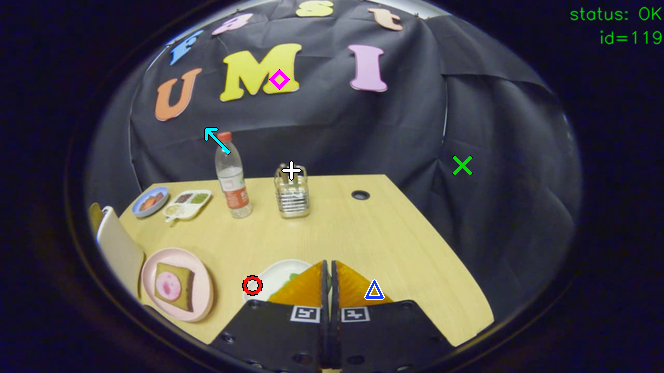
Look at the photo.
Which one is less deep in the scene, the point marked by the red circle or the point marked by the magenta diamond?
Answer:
point marked by the red circle
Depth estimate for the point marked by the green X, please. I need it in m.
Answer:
0.610
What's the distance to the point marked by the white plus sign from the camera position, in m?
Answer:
0.304
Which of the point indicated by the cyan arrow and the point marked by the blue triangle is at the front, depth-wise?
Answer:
point marked by the blue triangle
